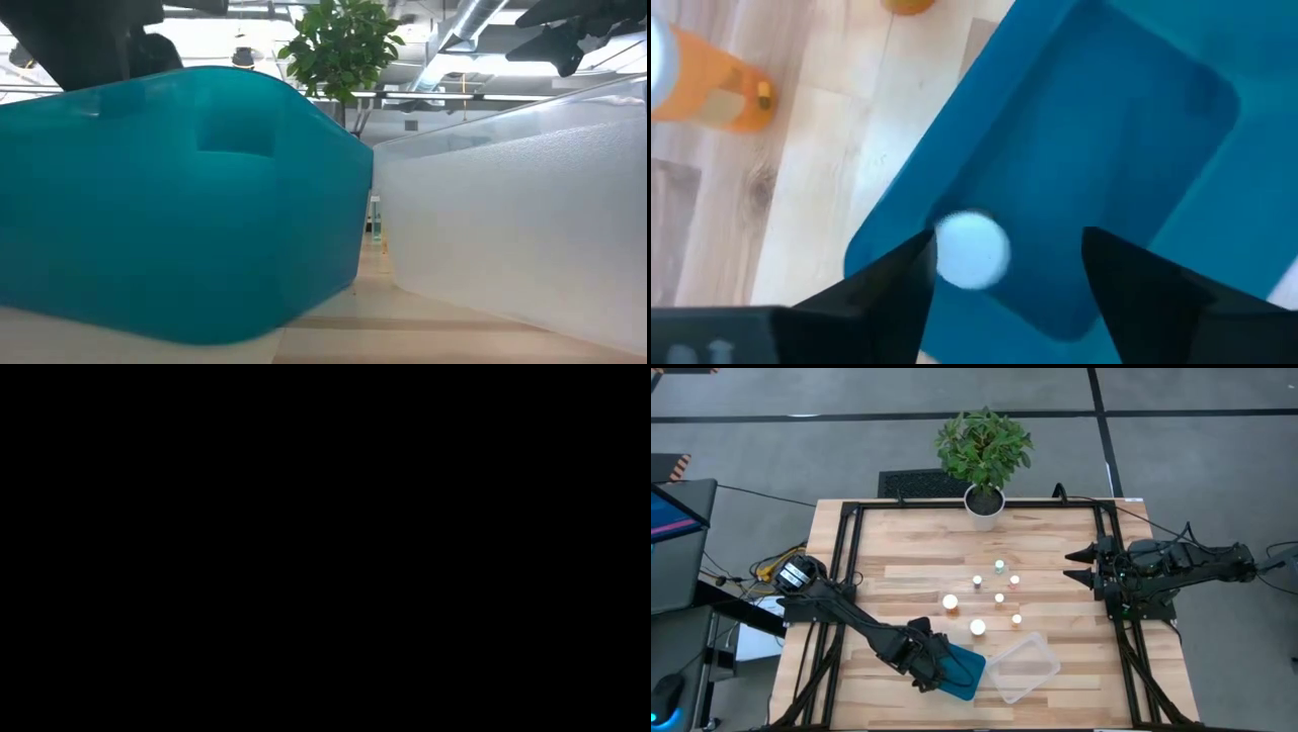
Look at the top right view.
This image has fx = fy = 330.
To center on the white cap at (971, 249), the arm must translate left.
